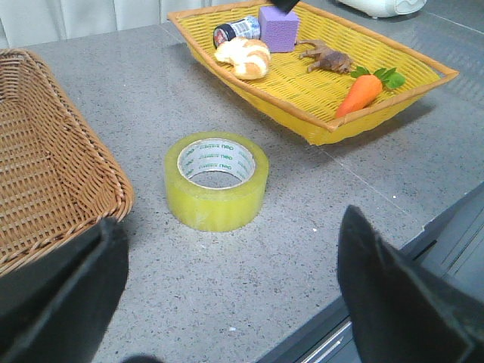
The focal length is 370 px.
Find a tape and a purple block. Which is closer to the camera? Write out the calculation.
Tape: pixel (206, 208), depth ≈ 35.7 cm
Purple block: pixel (280, 26), depth ≈ 65.6 cm
Comparison: 35.7 < 65.6
Closer: tape
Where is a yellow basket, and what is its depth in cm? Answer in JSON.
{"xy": [303, 100], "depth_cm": 57.3}
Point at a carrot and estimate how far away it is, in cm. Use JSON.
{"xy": [367, 87], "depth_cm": 53.4}
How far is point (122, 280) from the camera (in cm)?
10.5
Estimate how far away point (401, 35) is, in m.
0.835
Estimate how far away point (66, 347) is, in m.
0.079
